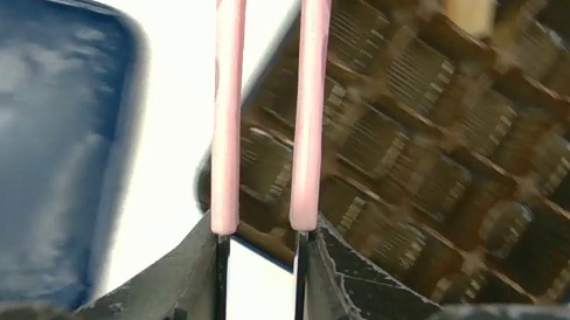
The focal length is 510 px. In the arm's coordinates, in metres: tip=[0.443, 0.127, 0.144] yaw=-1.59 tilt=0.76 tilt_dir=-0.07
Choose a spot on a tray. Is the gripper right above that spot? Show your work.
Tray: at (506, 133)
Where the gripper would land: (255, 159)
Error right in the image ≈ 0.136 m
Error up in the image ≈ 0.014 m
Image right, in the arm's axes = (cos(yaw), sin(yaw)) = (cos(-1.59), sin(-1.59)) = (-0.019, -1.000)
Image up, in the arm's axes = (-sin(yaw), cos(yaw)) = (1.000, -0.019)
Move = error right × image right + error up × image up = 0.136 × (-0.019, -1.000) + 0.014 × (1.000, -0.019) = (0.011, -0.136) m
Goal = tip + move = (0.443, 0.127) + (0.011, -0.136) = (0.454, -0.009) m
Distance to move = √(0.011² + (-0.136)²) = 0.136 m
Lined up (within 0.02 m)? 0.136 ≥ 0.02, so no
